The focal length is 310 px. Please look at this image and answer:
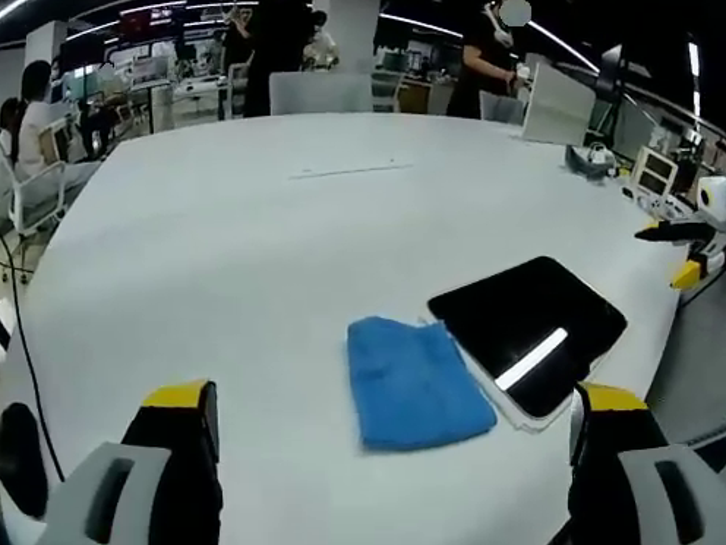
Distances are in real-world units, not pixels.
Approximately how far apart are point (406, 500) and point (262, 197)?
1.463 ft

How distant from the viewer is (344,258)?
350mm

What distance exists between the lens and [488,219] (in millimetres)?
466

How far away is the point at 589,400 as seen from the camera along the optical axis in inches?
2.97

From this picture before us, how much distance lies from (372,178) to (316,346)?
0.389 m

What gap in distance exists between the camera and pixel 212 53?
2.709m

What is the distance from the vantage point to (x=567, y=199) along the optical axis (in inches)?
23.62

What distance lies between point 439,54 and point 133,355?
18.527ft

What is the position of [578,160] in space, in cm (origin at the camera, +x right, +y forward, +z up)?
(72.7, 81.6, 38.0)

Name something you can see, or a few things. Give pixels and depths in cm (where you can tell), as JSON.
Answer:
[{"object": "dark rectangular mirror", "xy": [532, 320]}, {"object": "white table", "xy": [275, 224], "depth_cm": 39.9}, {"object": "folded blue cleaning cloth", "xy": [414, 383], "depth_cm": 21.9}]

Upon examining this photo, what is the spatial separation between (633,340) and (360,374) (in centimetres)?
32.9

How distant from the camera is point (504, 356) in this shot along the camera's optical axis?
247 millimetres

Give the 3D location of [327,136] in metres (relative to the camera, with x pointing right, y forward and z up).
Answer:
(-0.103, 0.785, 0.366)

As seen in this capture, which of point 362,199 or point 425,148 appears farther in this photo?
point 425,148

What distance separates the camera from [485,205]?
50.4 cm

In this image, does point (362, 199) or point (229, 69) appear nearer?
point (362, 199)

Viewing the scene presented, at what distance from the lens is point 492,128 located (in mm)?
1275

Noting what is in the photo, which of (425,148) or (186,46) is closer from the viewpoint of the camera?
(425,148)
